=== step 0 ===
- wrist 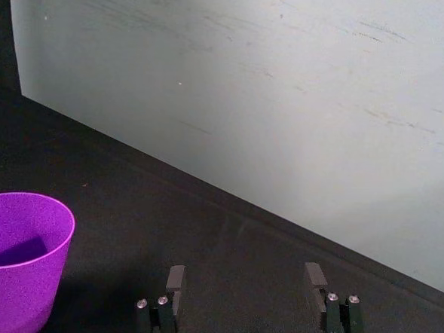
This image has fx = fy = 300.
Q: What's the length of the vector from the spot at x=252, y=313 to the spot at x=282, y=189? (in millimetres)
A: 464 millimetres
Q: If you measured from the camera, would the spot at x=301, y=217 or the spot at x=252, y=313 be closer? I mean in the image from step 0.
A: the spot at x=252, y=313
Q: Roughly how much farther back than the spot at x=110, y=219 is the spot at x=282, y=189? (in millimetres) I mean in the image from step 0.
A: 397 millimetres
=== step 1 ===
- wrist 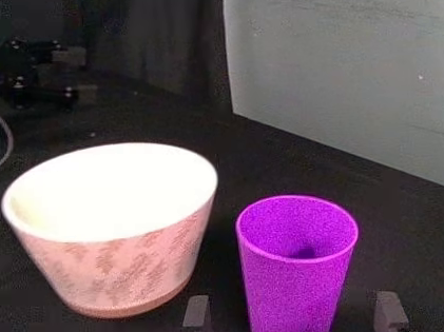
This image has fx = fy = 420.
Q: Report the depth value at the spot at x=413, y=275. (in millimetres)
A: 320 millimetres
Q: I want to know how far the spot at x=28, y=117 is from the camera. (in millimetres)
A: 649 millimetres
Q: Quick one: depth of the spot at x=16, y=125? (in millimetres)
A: 616 millimetres
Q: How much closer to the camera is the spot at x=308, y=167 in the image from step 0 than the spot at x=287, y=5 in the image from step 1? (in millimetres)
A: 171 millimetres
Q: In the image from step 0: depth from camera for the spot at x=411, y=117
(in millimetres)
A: 583 millimetres
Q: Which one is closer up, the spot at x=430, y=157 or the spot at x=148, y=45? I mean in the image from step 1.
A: the spot at x=430, y=157
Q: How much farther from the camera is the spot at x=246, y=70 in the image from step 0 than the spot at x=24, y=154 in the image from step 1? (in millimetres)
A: 122 millimetres
